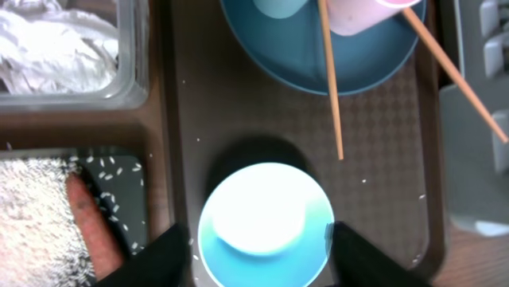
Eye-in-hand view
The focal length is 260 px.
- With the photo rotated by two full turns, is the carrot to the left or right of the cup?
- left
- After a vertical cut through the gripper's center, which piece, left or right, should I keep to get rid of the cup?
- left
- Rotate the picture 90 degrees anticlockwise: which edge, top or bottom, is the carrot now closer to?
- bottom
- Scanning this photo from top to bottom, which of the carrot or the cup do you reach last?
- the carrot
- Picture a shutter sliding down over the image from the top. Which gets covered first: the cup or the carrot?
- the cup
